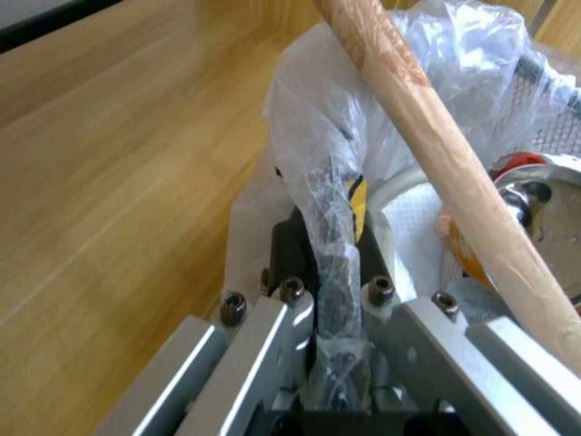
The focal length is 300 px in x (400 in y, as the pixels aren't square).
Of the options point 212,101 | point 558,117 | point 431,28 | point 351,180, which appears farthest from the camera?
point 212,101

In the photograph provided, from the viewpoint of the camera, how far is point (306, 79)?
13.2 centimetres

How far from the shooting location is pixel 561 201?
17.4 cm

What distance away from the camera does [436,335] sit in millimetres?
75

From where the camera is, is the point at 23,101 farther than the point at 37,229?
Yes

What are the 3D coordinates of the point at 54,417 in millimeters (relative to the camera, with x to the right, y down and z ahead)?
(-168, 109, 209)

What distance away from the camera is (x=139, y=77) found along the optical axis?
386 millimetres

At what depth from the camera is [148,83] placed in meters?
0.384

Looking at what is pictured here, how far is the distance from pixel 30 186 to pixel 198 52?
250 millimetres

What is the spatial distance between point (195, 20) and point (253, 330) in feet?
1.606

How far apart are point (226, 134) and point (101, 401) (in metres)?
0.244

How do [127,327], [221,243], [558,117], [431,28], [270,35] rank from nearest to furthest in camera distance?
[431,28] → [558,117] → [127,327] → [221,243] → [270,35]

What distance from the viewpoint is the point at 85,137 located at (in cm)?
32.6

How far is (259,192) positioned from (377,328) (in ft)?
0.297

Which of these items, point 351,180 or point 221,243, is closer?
point 351,180

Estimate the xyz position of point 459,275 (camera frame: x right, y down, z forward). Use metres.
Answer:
(0.109, 0.029, 0.188)

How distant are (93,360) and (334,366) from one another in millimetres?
221

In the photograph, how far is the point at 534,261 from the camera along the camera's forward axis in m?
0.127

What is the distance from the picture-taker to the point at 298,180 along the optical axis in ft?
0.407

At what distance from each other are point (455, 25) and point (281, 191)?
0.360 ft

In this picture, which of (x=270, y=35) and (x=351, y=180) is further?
(x=270, y=35)

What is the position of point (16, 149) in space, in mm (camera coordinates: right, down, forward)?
(-280, -50, 302)

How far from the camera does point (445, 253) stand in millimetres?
198
